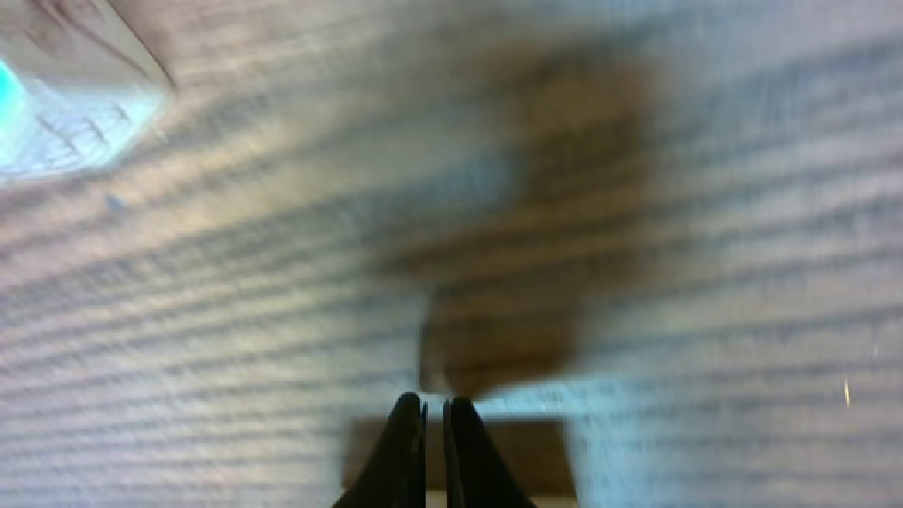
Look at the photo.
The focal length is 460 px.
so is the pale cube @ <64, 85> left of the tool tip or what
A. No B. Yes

B

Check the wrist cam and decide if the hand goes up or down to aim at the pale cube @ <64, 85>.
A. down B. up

B

